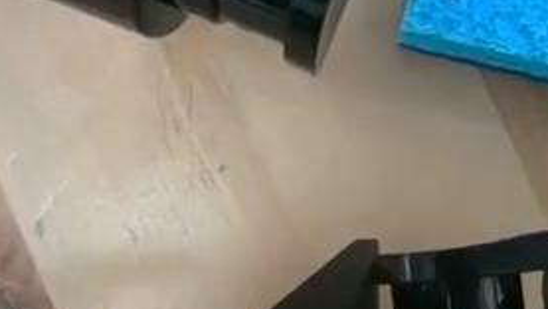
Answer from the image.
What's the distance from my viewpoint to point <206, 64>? Around 12.2 centimeters.
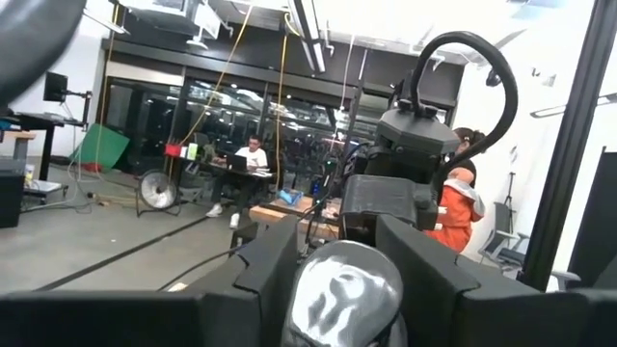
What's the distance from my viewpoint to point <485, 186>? Around 409.6 centimeters.
